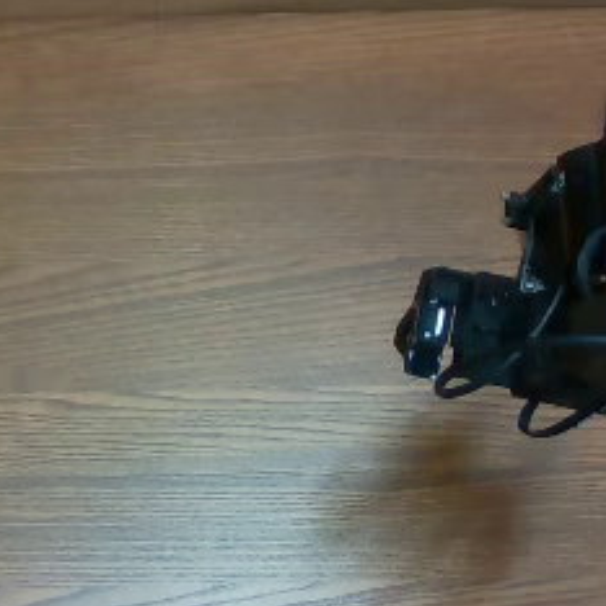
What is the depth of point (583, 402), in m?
0.725
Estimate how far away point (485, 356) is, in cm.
70.9
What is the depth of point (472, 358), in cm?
70.6
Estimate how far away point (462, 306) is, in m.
0.717
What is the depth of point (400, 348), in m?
0.783
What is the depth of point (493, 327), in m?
0.710
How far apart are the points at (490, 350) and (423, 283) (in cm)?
5.8
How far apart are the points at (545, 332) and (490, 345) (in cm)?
4.8
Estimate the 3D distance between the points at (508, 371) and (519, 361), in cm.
1.7
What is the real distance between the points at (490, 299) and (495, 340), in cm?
2.5
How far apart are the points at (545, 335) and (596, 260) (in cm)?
5.5
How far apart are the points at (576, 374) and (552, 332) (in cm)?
2.6
